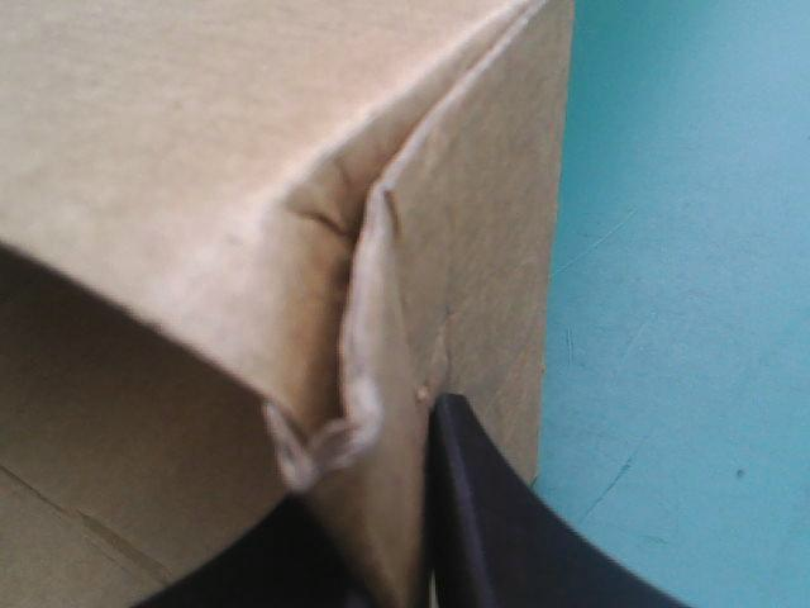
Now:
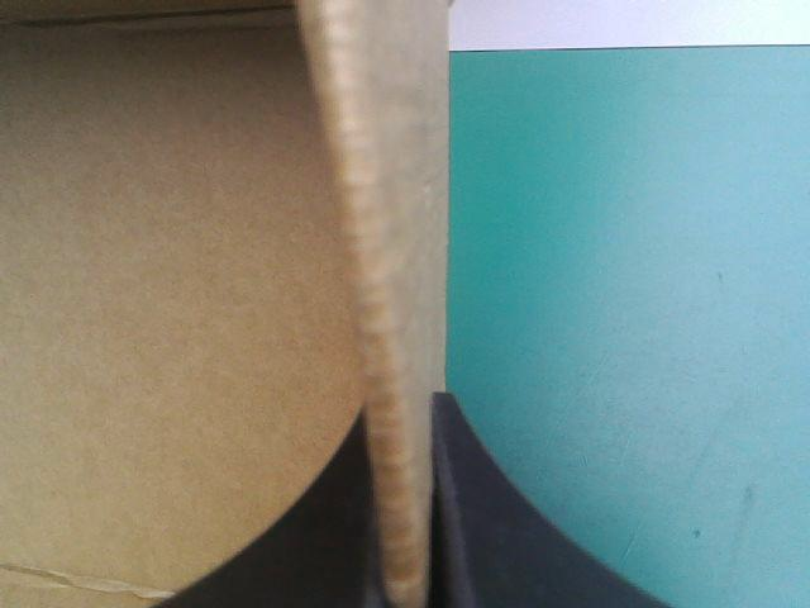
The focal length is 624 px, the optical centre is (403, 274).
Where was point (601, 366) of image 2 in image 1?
[625, 219]
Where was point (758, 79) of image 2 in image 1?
out of view
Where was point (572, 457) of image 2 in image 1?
[554, 334]
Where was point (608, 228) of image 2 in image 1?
[666, 55]
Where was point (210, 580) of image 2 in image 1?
on the gripper
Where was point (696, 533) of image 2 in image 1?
[744, 478]
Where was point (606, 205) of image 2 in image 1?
[669, 30]
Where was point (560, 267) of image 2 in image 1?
[586, 93]
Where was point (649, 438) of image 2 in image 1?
[685, 325]
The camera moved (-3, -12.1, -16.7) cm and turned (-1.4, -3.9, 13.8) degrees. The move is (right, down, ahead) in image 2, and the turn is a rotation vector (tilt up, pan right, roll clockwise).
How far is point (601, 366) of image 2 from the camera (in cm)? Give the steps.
Same point in image 1: (625, 219)
Lens distortion: small
With the camera's turn undone = (625, 219) rotated by (1.4, 3.9, -13.8) degrees = (652, 144)
Parallax in y = 144 - 366 = -222 px
Pixels from centre = 144 - 274 = -130 px
Depth = (focal length * move down - pixels from centre * move ahead) / parallax = (624 * (-12.1) - (-130) * (-16.7)) / (-222) = (-7550.4 - 2171) / (-222) = -9721.4 / (-222) = 43.8 cm
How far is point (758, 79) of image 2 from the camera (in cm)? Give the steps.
Same point in image 1: out of view, so can't triangulate
Depth by eye ≈ 50.6 cm
